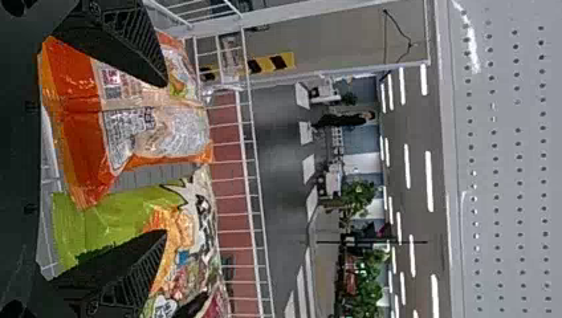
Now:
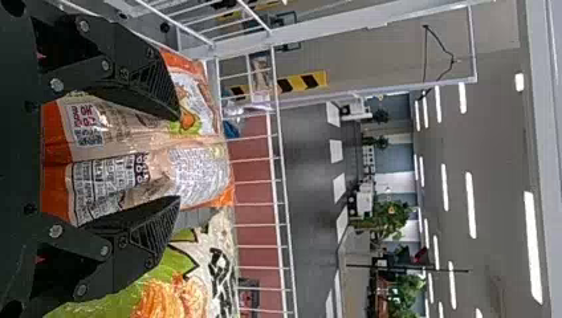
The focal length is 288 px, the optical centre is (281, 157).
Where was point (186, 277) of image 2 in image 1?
[179, 209]
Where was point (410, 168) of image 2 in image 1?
[376, 149]
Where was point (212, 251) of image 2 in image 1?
[197, 196]
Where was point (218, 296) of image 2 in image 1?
[203, 229]
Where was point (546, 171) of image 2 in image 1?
[447, 127]
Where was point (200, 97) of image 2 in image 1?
[185, 70]
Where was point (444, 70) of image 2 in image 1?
[402, 54]
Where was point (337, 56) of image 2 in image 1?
[304, 38]
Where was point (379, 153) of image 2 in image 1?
[347, 134]
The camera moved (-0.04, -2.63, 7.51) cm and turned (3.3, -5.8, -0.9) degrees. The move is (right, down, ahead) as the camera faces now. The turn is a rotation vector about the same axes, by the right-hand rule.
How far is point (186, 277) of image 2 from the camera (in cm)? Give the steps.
In image 1: (179, 209)
Lens distortion: small
Without the rotation = (179, 209) rotated by (-3.3, 5.8, 0.9) degrees = (209, 223)
Disparity in y = 223 - 277 = -54 px
Pixels from centre = 223 - 157 = 66 px
Depth = (focal length * move down - pixels from centre * move ahead) / disparity = (288 * (-2.63) - 66 * 7.51) / (-54) = (-757.44 - 495.66) / (-54) = -1253.1 / (-54) = 23.2 cm
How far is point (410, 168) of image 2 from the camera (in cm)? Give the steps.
In image 1: (376, 149)
Lens distortion: small
Without the rotation = (376, 149) rotated by (-3.3, 5.8, 0.9) degrees = (410, 167)
Disparity in y = 167 - 168 = -1 px, too small to triangulate
Depth by eye: about 1038.1 cm
